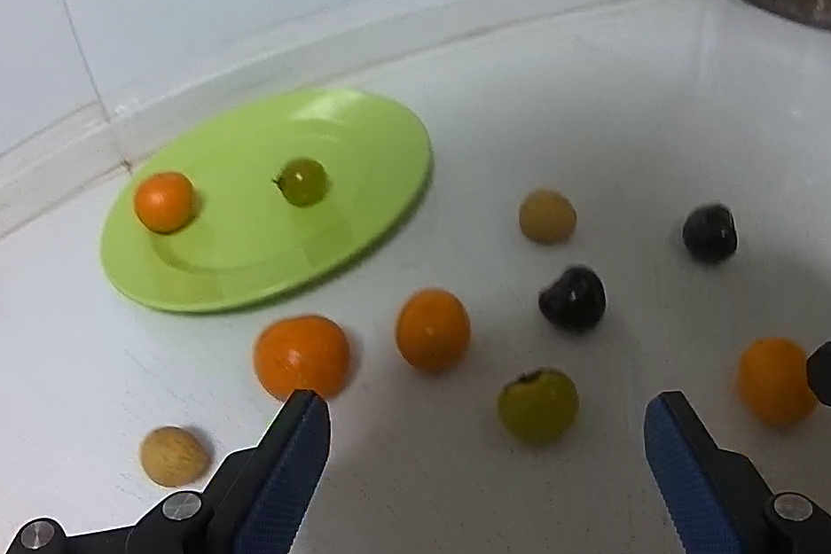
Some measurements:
Answer: to be horizontally centred in the photo, the green plate at column 249, row 245 moves right.
Against the green plate at column 249, row 245, in depth from the camera, the green tomato at column 539, row 406 is closer.
The horizontal direction the green plate at column 249, row 245 must move in the image to reach the green tomato at column 539, row 406 is right.
Sliding the green plate at column 249, row 245 over to the green tomato at column 539, row 406 would move it in the image in this vertical direction: down.
